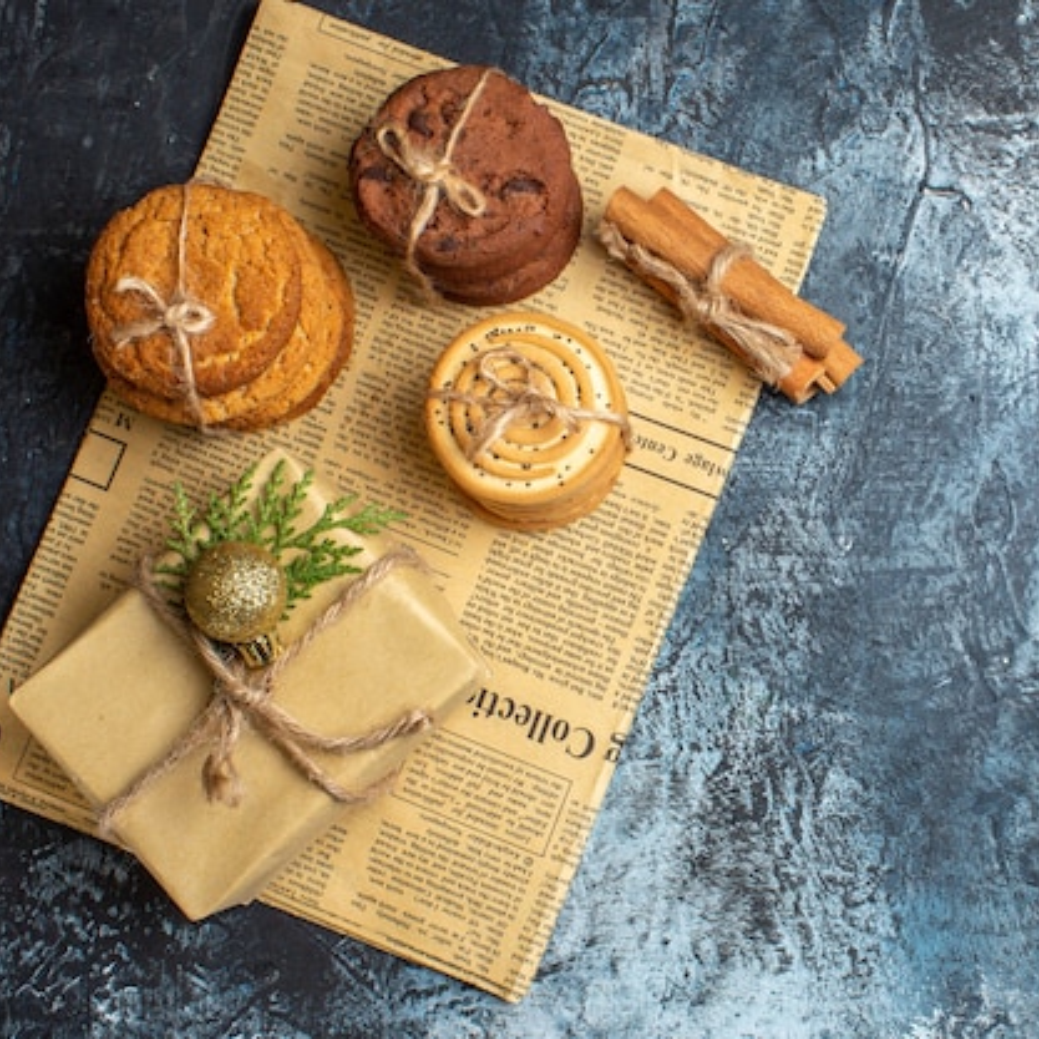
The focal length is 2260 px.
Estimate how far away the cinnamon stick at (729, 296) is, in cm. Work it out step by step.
Opposite edges: (610, 196), (842, 385)
True size ≈ 9.3 cm
Size in the image = √((842 − 610)² + (385 − 196)²) = 299 px
Depth = focal length × true size ÷ size in the image = 2260 × 9.3 ÷ 299 = 70.3 cm
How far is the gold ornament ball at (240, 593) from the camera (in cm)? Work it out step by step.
Opposite edges: (181, 593), (287, 593)
True size ≈ 3.0 cm
Size in the image = 287 − 181 = 106 px
Depth = focal length × true size ÷ size in the image = 2260 × 3.0 ÷ 106 = 64.0 cm
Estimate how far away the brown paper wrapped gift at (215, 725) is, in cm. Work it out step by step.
Opposite edges: (397, 542), (103, 836)
True size ≈ 12.1 cm
Size in the image = √((397 − 103)² + (836 − 542)²) = 416 px
Depth = focal length × true size ÷ size in the image = 2260 × 12.1 ÷ 416 = 65.7 cm
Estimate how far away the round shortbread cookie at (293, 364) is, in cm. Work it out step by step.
Opposite edges: (140, 413), (338, 259)
True size ≈ 7.5 cm
Size in the image = √((338 − 140)² + (413 − 259)²) = 251 px
Depth = focal length × true size ÷ size in the image = 2260 × 7.5 ÷ 251 = 67.5 cm
